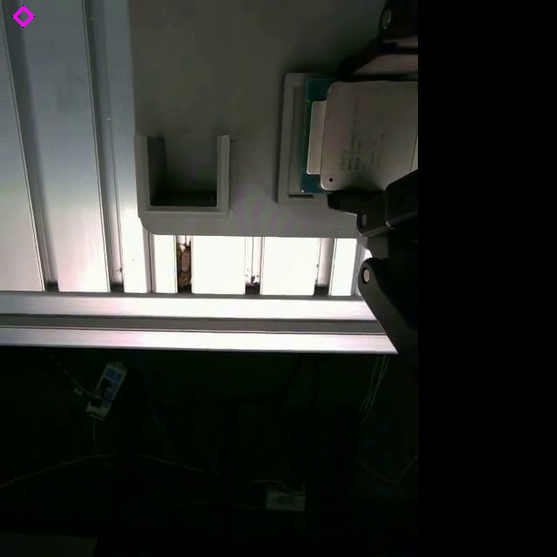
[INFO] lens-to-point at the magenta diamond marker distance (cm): 12.3
